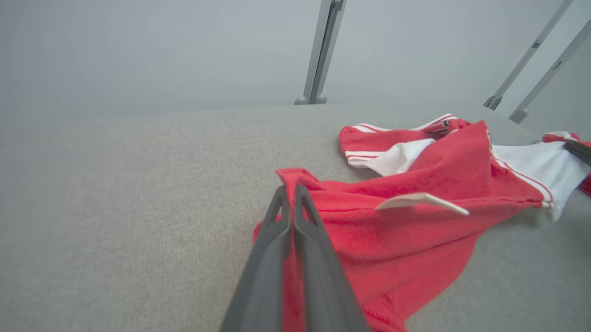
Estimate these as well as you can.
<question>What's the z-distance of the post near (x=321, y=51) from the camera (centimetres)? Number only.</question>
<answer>64.1</answer>
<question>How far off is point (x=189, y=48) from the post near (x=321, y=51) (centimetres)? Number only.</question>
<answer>34.9</answer>
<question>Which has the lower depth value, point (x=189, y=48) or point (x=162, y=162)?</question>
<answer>point (x=162, y=162)</answer>
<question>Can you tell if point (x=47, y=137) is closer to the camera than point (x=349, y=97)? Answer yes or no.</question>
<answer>yes</answer>
